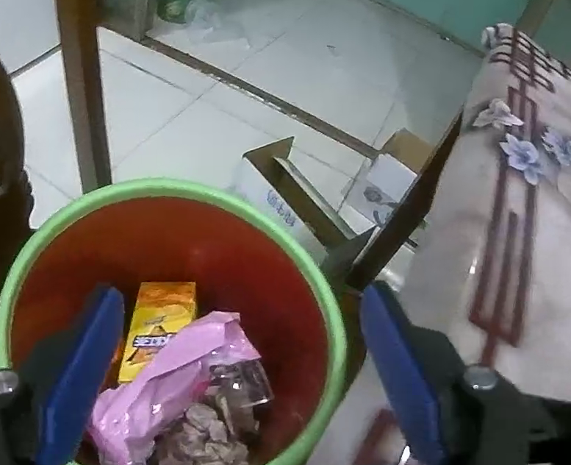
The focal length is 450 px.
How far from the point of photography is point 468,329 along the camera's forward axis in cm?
26.0

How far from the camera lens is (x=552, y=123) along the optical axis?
0.467m

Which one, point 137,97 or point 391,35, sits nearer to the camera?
point 137,97

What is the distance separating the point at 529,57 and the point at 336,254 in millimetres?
632

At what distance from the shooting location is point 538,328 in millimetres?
274

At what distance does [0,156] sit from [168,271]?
7.79 inches

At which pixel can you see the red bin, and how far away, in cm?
(248, 257), 39.2 cm

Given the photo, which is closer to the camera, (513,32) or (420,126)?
(513,32)

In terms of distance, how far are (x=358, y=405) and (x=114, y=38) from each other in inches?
68.03

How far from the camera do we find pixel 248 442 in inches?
15.56

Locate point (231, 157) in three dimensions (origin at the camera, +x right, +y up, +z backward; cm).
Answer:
(-16.2, 22.5, -135.2)

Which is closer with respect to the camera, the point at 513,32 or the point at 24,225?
the point at 24,225

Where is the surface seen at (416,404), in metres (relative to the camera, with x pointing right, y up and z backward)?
(0.026, -0.035, -0.083)

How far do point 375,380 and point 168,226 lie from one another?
22.7cm

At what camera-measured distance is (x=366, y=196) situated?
1.314 meters

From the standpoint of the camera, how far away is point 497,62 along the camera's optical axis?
0.538 m

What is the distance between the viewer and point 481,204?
33.4 centimetres

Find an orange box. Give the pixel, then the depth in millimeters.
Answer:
(156, 324), 391 millimeters

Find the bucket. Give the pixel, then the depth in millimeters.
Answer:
(307, 287), 352 millimeters

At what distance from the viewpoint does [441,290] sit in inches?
11.07
